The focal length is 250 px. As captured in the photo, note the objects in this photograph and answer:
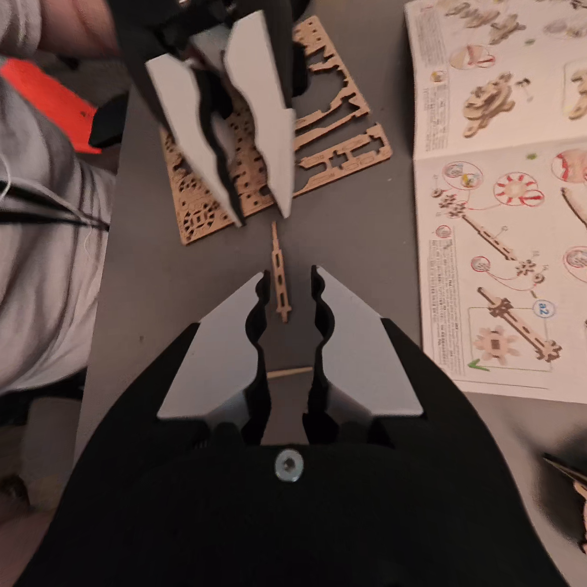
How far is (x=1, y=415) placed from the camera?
1.496ft

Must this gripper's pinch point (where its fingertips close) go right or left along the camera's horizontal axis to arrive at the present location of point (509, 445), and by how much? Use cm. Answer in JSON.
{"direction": "right", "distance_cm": 11.6}

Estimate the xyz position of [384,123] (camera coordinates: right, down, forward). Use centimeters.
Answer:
(6.9, -13.0, 18.8)

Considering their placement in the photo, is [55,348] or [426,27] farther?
[55,348]

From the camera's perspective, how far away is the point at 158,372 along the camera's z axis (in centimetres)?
7.5

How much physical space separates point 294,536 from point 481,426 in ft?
0.167

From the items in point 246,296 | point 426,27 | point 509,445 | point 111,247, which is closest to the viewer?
point 246,296

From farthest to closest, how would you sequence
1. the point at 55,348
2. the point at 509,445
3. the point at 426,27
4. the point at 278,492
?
the point at 55,348 → the point at 426,27 → the point at 509,445 → the point at 278,492

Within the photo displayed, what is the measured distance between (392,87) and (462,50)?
4.5 cm

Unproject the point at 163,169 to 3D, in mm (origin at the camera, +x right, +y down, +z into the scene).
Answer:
(-129, -123, 244)

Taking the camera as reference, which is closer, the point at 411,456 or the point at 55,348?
the point at 411,456

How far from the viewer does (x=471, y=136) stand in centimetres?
16.1

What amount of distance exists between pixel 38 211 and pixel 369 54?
1.104 ft

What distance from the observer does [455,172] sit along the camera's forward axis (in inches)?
6.45

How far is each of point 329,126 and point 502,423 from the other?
0.227m

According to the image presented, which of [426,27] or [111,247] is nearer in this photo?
[426,27]

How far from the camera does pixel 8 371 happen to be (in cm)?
24.6

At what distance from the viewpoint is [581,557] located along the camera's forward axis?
11.5 cm

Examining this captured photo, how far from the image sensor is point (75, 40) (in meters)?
0.264

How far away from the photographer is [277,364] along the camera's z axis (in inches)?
6.86

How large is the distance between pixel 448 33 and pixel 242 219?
195mm

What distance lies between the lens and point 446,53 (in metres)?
0.167

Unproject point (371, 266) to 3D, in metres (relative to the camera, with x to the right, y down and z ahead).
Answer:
(0.054, -0.019, 0.169)

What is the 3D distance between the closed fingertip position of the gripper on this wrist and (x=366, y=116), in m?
0.145

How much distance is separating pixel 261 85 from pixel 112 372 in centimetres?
24.1

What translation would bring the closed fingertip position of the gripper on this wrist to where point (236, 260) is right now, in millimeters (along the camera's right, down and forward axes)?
(-45, -14, 47)

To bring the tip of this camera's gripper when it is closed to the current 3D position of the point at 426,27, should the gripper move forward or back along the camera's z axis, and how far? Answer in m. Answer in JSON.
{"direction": "forward", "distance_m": 0.030}
